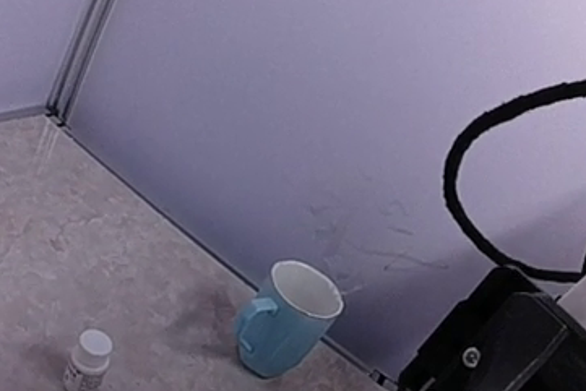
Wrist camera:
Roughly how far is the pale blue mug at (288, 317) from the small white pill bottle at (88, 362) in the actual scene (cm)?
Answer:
about 19.5 cm
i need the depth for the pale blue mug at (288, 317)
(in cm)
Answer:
about 54.5 cm
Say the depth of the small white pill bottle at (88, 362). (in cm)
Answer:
about 43.3 cm
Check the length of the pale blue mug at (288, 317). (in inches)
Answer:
about 5.0 in
